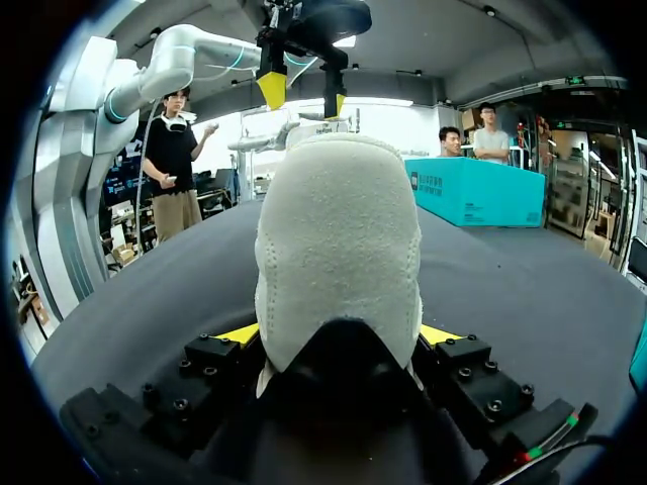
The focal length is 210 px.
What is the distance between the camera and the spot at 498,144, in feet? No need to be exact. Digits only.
5
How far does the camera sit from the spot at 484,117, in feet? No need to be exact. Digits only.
5
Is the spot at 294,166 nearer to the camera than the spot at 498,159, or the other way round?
spot at 294,166
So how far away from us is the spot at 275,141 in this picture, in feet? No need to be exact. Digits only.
5
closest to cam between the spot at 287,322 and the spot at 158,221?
spot at 287,322
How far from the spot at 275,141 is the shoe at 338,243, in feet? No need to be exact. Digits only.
6
